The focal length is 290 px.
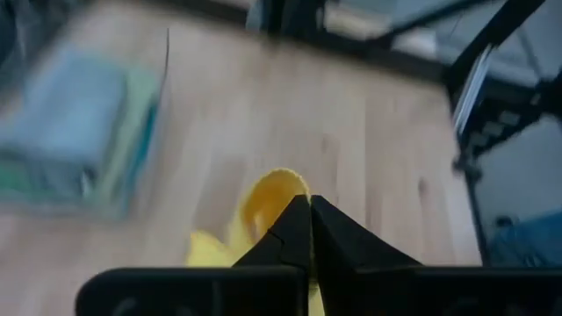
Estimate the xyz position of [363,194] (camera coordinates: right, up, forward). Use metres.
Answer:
(0.123, -0.052, 0.435)

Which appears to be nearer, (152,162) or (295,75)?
(152,162)

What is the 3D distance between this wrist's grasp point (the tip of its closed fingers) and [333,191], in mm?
326

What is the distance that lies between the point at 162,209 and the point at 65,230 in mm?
107

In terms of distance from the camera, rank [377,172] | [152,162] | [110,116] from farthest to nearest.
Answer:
1. [377,172]
2. [152,162]
3. [110,116]

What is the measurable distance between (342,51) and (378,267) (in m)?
0.582

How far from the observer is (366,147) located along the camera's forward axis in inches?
19.06

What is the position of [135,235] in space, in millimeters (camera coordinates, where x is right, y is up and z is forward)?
(-178, -91, 341)

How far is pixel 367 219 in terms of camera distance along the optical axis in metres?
0.415

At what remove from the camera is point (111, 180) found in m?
0.308

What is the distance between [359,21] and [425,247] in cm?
51.9

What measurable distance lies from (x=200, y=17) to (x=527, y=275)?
2.082 ft

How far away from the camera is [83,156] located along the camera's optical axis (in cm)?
28.0

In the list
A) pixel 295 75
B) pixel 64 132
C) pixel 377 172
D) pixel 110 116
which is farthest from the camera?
pixel 295 75

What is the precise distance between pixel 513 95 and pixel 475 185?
0.279m

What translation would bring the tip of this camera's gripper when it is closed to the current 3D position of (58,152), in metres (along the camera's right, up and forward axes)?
(-0.228, 0.027, 0.163)

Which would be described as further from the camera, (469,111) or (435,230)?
(469,111)

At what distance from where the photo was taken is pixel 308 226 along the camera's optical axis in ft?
0.261

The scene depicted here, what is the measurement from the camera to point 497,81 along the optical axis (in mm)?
632

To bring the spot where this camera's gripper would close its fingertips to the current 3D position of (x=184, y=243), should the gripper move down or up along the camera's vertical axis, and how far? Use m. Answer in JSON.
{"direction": "down", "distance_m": 0.083}

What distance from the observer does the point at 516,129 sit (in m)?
0.657

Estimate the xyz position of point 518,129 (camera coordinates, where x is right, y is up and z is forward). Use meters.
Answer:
(0.550, 0.072, 0.656)

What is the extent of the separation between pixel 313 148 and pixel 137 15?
0.414 m

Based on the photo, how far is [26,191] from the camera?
0.915ft

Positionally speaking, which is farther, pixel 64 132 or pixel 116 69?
pixel 116 69

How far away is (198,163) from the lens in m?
0.405

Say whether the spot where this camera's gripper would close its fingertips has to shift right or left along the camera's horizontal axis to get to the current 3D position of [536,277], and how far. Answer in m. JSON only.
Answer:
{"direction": "right", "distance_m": 0.021}
